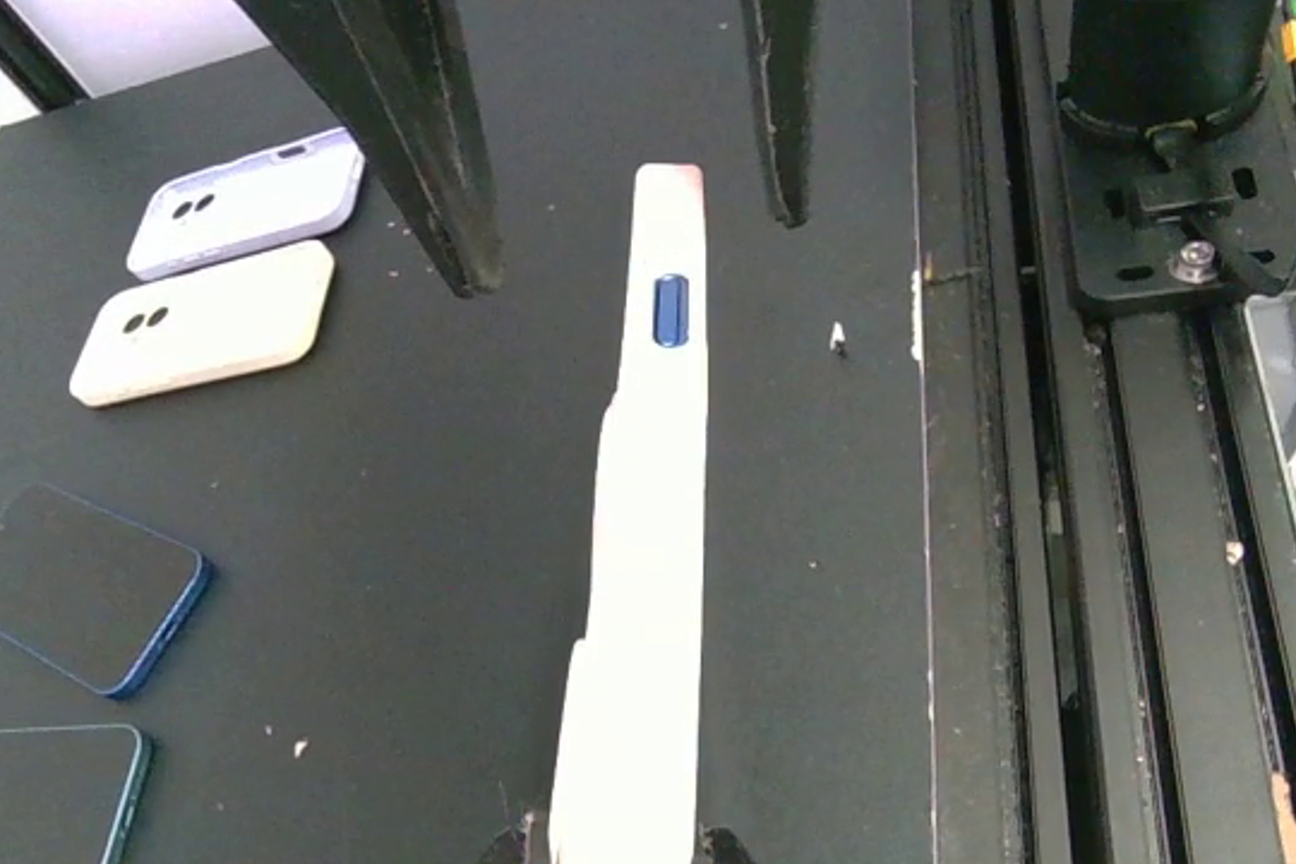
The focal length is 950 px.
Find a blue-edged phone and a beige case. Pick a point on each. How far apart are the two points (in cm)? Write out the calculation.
Blue-edged phone: at (87, 589), depth: about 41.9 cm
Beige case: at (241, 318), depth: about 48.9 cm
Offset in the image plane: about 14.5 cm
Depth offset = 48.9 - 41.9 = 7.0 cm
Total distance = sqrt(offset in the image plane^2 + depth offset^2) = sqrt(14.5^2 + 7.0^2) = 16.1 cm
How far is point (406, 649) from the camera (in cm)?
35.2
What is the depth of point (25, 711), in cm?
40.3
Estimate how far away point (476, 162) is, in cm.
15.7
